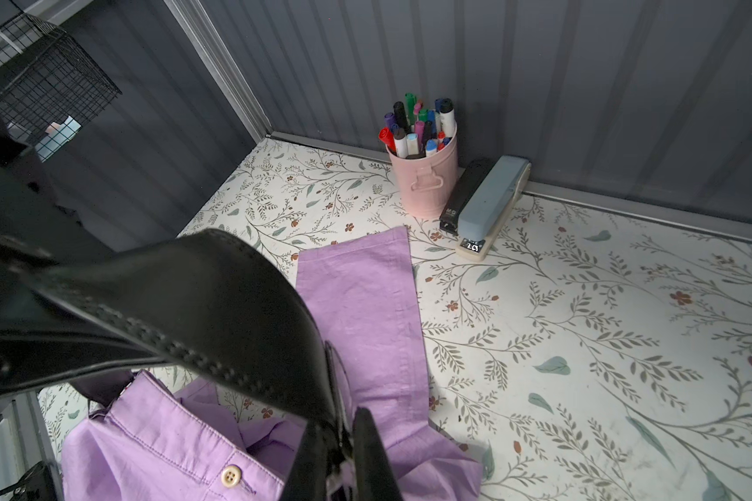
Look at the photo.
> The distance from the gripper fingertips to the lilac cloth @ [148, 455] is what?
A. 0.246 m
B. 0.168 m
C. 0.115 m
A. 0.246 m
